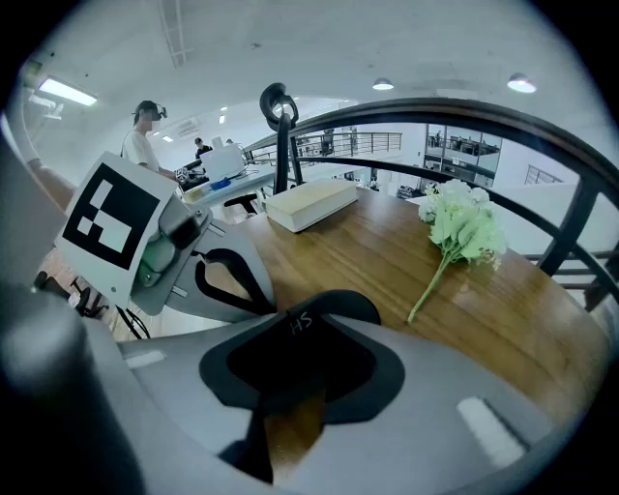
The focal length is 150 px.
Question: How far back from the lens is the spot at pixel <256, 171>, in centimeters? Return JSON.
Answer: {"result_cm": 102.3}

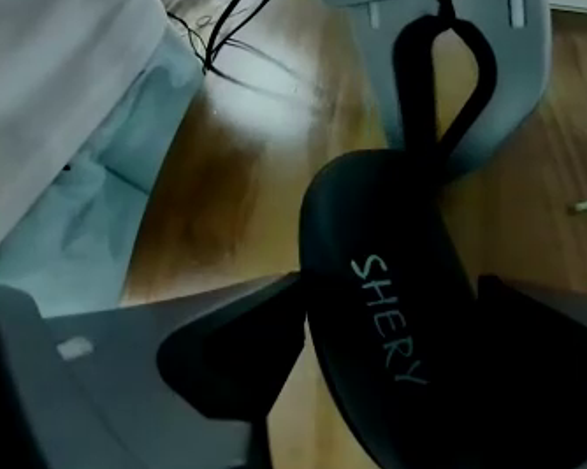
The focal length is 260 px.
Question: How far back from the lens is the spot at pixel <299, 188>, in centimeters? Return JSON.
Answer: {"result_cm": 17.5}

